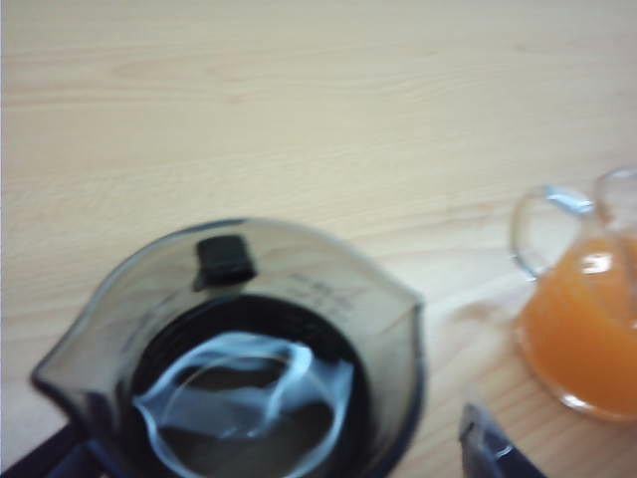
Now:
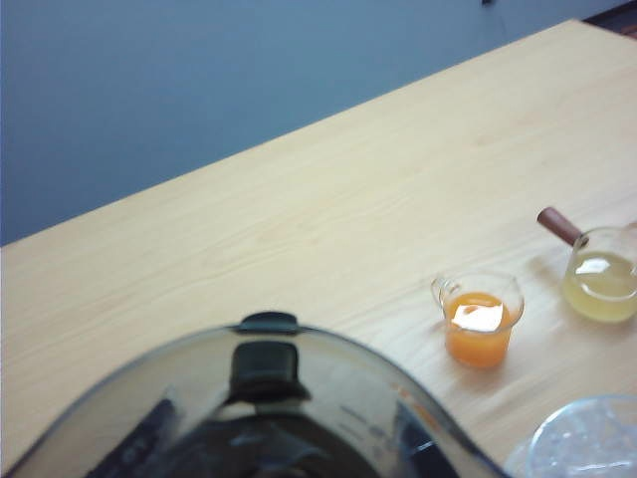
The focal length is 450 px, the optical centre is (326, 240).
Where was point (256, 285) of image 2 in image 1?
[78, 141]
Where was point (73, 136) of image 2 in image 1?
out of view
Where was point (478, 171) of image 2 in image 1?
[525, 79]
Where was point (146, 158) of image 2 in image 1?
hidden
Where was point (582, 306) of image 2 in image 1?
out of view
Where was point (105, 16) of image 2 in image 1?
out of view
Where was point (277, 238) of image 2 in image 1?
[156, 77]
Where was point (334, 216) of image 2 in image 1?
[281, 74]
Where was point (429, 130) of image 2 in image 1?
[445, 16]
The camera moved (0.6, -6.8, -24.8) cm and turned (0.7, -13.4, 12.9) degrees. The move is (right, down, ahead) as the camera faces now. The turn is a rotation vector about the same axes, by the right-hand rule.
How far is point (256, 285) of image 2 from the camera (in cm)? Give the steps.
Match in image 1: (78, 141)
Lens distortion: small
Without the rotation = (78, 141) rotated by (-0.7, 13.4, -12.9) degrees = (188, 197)
Disparity in y = 197 - 285 = -88 px
Pixels from centre = 197 - 240 = -43 px
Depth = (focal length * move down - pixels from centre * move ahead) / disparity = (450 * (-6.8) - (-43) * (-24.8)) / (-88) = (-3060 - 1066.4) / (-88) = -4126.4 / (-88) = 46.9 cm
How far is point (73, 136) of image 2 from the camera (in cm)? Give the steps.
Match in image 1: out of view, so can't triangulate
Depth ≈ 142.6 cm
